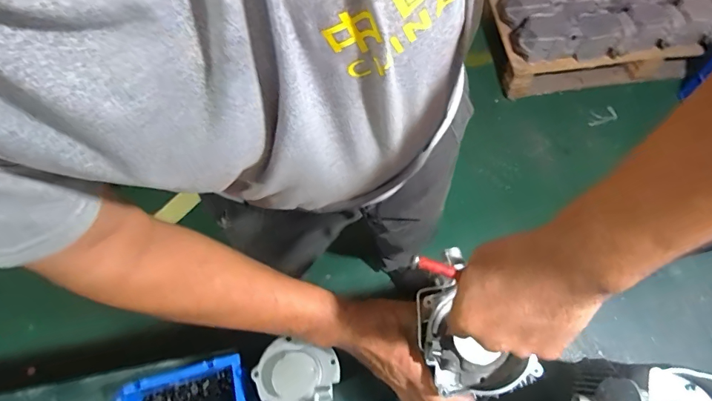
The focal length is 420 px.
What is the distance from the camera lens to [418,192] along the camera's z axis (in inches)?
26.63

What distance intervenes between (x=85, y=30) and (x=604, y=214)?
0.843ft

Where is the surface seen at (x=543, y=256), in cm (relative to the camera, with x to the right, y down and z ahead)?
(12.3, 3.7, 26.0)

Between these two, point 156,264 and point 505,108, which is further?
point 505,108

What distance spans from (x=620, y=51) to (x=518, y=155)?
53.1 centimetres

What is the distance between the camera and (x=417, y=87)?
25.0 centimetres

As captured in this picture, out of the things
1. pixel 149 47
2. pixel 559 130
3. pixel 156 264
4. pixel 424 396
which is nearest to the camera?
pixel 149 47

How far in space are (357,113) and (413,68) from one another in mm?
45

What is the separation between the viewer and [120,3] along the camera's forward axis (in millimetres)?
153

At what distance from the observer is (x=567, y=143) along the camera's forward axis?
150.5 cm

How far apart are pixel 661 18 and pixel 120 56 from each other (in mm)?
1835

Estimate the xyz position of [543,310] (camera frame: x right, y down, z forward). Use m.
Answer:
(0.129, 0.076, 0.271)

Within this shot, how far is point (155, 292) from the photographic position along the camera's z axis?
357mm

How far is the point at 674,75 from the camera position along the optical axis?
5.211 feet

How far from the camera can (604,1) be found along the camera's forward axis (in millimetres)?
1496

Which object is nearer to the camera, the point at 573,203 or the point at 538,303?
the point at 573,203

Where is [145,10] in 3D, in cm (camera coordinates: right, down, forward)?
(-7.3, -6.7, 15.7)

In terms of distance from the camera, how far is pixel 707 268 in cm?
62.7

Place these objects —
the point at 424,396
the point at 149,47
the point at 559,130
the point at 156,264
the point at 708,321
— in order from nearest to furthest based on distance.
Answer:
the point at 149,47 < the point at 156,264 < the point at 424,396 < the point at 708,321 < the point at 559,130

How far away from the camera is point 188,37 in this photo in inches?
6.79

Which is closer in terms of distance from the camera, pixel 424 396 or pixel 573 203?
pixel 573 203

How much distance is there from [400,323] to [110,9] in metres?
0.375

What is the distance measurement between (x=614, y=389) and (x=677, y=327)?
1.008ft
